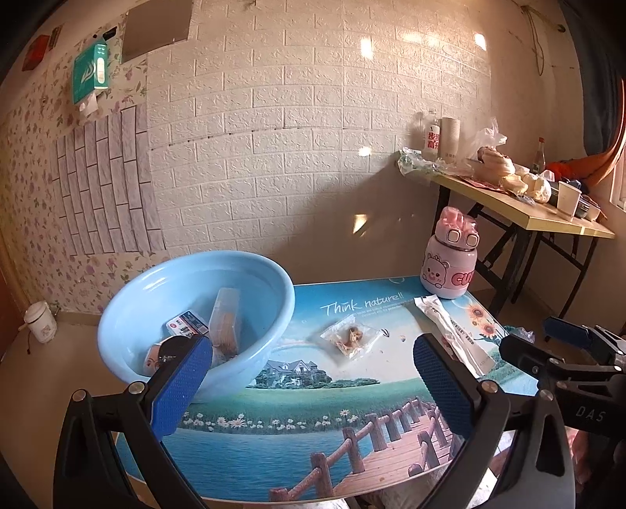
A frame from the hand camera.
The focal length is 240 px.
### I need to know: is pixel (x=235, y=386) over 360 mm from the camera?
nope

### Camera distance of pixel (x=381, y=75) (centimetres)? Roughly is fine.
61 cm

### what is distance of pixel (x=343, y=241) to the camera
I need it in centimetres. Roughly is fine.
92 cm

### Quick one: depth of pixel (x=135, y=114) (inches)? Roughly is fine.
22 in

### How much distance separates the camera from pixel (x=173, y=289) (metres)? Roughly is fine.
0.34 m

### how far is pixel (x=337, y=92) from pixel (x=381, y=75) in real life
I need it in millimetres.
179 mm

